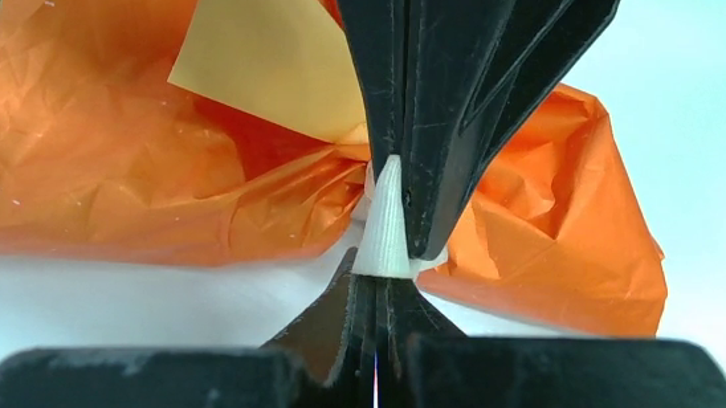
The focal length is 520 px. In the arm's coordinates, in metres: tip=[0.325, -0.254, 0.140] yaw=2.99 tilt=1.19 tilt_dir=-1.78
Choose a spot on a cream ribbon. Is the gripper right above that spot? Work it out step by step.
Cream ribbon: at (387, 237)
Spot straight below the gripper: (373, 263)
Error right in the image: about -0.001 m
Error up in the image: about 0.000 m
Image right, in the arm's axes = (cos(yaw), sin(yaw)) = (cos(2.99), sin(2.99)) = (-0.989, 0.151)
Image up, in the arm's axes = (-sin(yaw), cos(yaw)) = (-0.151, -0.989)
Move = error right * image right + error up * image up = -0.001 * (-0.989, 0.151) + 0.000 * (-0.151, -0.989) = (0.001, 0.000) m
New position = tip + move = (0.325, -0.254) + (0.001, 0.000) = (0.326, -0.254) m
Distance to move = sqrt(0.001^2 + 0.000^2) = 0.001 m
Lined up (within 0.02 m)? 0.001 < 0.02, so yes
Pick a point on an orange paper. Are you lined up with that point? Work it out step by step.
Orange paper: at (146, 145)
Spot straight below the gripper: (373, 263)
Error right in the image: about -0.080 m
Error up in the image: about 0.052 m
Image right, in the arm's axes = (cos(yaw), sin(yaw)) = (cos(2.99), sin(2.99)) = (-0.989, 0.151)
Image up, in the arm's axes = (-sin(yaw), cos(yaw)) = (-0.151, -0.989)
Move = error right * image right + error up * image up = -0.080 * (-0.989, 0.151) + 0.052 * (-0.151, -0.989) = (0.071, -0.064) m
New position = tip + move = (0.325, -0.254) + (0.071, -0.064) = (0.396, -0.318) m
Distance to move = sqrt(0.071^2 + (-0.064)^2) = 0.096 m
Lined up (within 0.02 m)? 0.096 >= 0.02, so no
